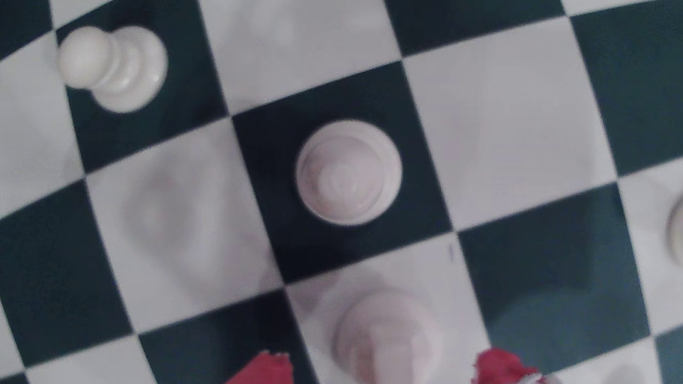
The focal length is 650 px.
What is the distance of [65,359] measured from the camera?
136mm

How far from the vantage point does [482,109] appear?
0.424ft

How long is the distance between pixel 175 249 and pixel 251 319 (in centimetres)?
2.2

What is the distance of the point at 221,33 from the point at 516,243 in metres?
0.08

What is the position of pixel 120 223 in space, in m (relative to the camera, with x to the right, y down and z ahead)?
(-0.049, 0.006, 0.134)

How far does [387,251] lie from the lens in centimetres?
13.1

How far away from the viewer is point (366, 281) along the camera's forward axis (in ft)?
0.43

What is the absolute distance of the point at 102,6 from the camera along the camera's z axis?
5.20 inches

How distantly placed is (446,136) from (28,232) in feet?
0.32

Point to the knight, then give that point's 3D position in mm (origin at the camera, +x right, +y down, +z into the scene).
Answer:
(386, 346), at (7, 24, 99)

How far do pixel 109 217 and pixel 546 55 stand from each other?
0.10m

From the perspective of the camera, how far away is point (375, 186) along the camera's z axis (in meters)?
0.10

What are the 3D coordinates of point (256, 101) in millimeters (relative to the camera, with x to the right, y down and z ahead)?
(-18, -19, 131)

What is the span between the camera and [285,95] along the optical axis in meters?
0.13

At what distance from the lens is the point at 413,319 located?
0.422 feet
